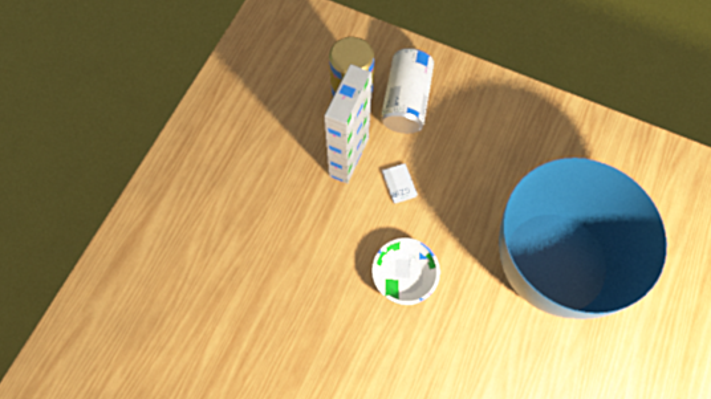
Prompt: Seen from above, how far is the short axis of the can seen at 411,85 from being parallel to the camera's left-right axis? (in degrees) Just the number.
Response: 10

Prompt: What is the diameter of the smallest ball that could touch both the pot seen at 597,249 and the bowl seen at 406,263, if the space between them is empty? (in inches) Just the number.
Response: 3.4

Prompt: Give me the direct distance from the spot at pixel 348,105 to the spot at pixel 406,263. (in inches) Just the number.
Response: 10.5

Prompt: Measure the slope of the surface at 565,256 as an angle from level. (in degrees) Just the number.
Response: 0

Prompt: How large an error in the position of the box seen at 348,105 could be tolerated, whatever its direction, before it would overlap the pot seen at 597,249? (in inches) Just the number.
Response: 8.9

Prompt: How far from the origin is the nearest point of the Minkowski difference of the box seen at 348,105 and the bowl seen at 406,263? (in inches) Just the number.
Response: 4.7

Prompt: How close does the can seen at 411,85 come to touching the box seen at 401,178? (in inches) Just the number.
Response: 2.1

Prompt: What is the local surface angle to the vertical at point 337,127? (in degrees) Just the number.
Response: 1

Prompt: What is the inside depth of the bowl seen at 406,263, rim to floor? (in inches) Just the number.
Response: 1.0

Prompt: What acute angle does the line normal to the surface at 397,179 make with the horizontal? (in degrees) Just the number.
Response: 90

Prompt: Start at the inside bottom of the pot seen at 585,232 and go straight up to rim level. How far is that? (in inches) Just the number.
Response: 5.6

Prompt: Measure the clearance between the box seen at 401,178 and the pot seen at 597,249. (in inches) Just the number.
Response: 5.5

